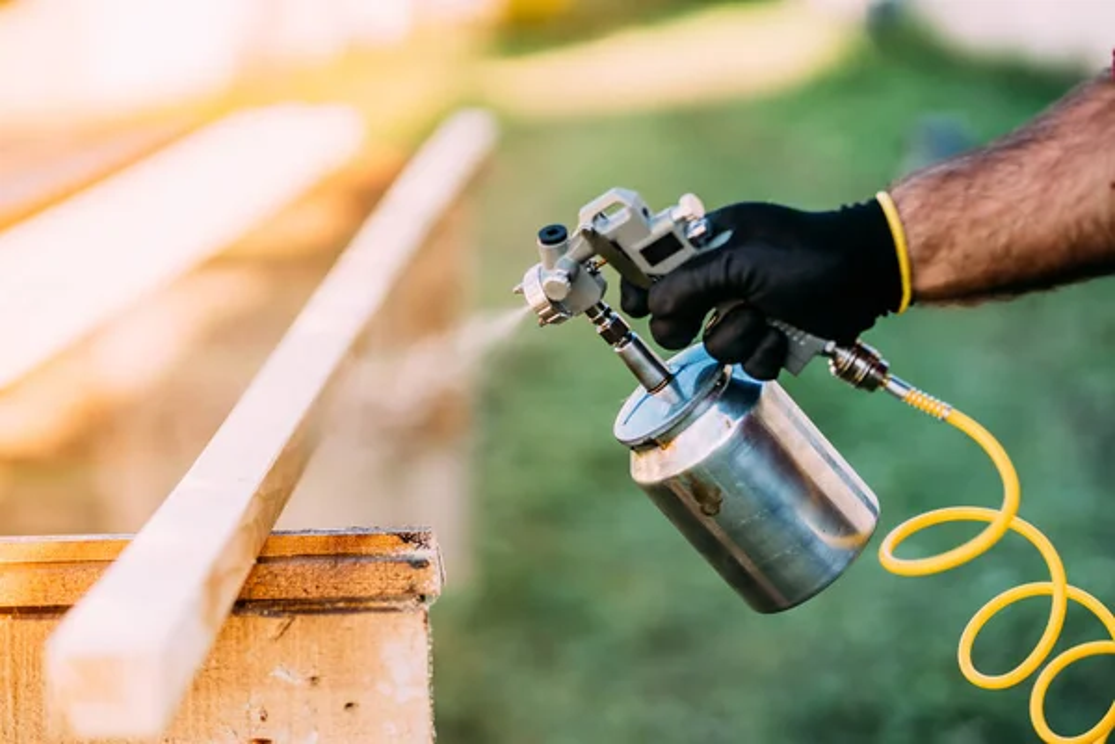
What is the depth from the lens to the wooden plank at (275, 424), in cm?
200.2
